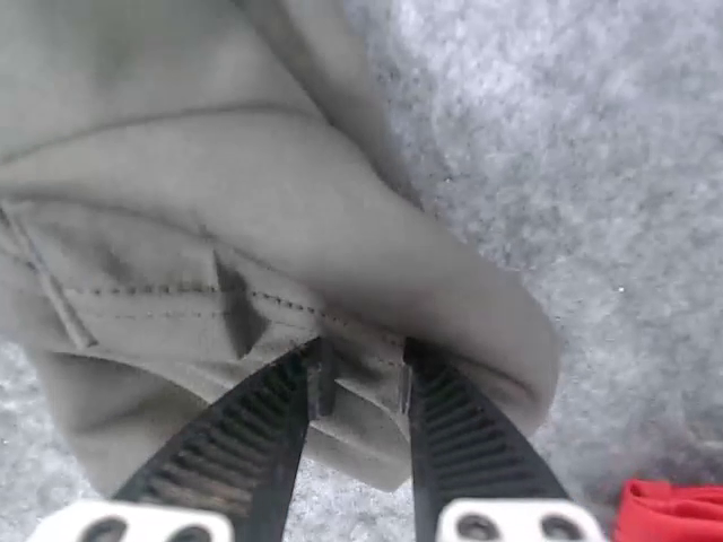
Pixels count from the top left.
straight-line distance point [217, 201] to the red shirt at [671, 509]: 138 millimetres.
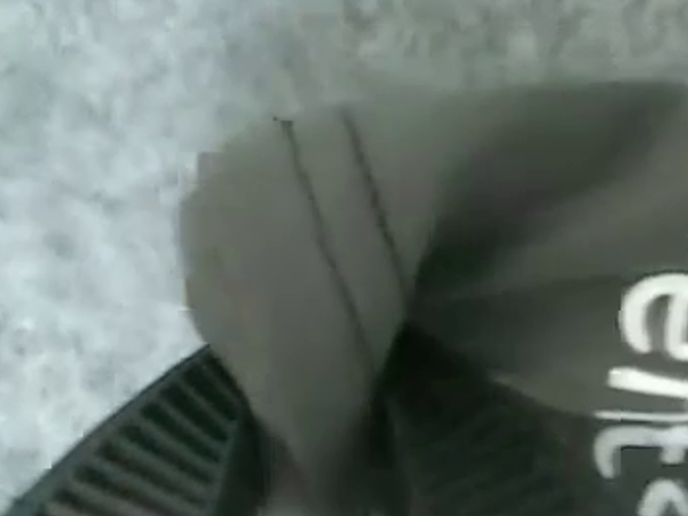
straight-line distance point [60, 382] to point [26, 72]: 45 millimetres.
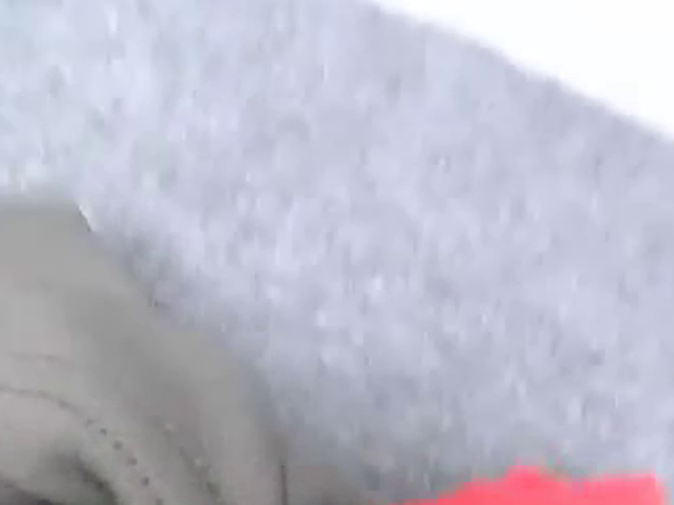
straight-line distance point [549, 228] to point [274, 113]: 140 millimetres.
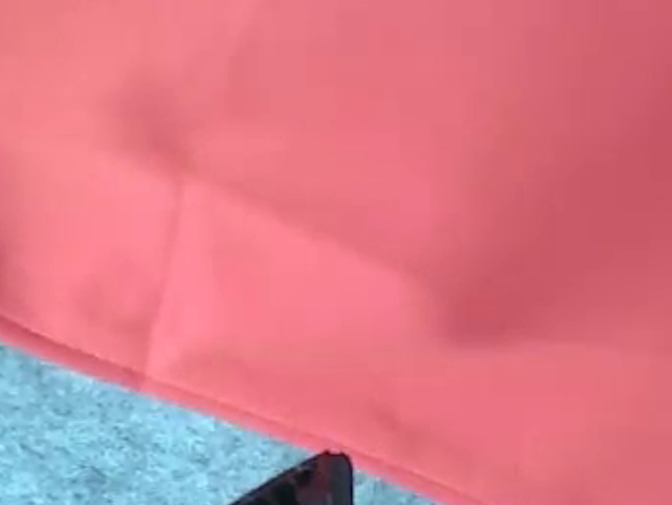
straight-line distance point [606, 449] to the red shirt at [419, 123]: 74 millimetres.
